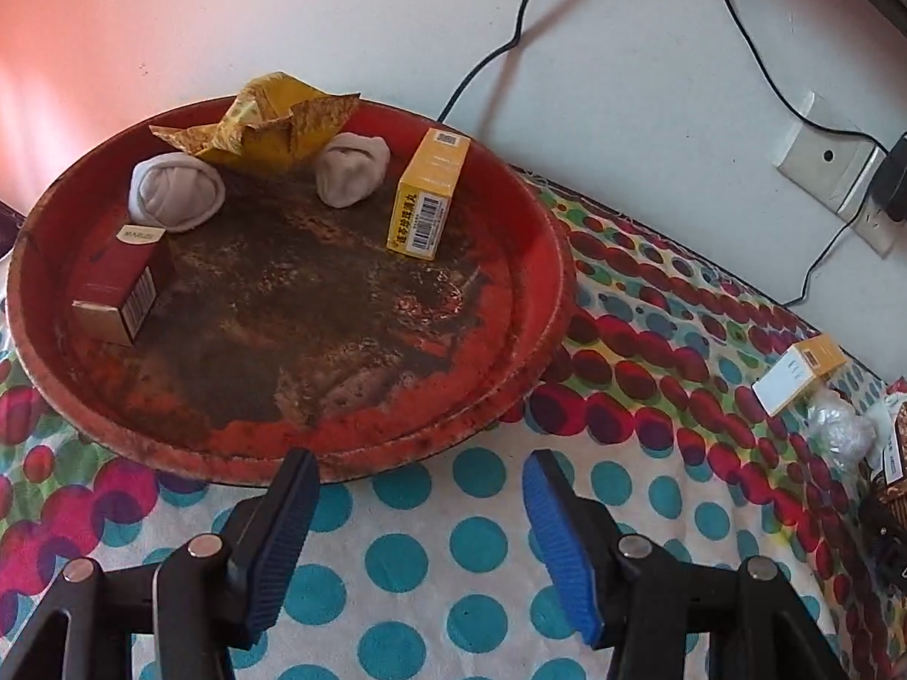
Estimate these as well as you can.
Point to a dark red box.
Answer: (120,287)
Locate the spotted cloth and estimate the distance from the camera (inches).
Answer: (427,638), 5.6 in
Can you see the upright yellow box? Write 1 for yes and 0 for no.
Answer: 1
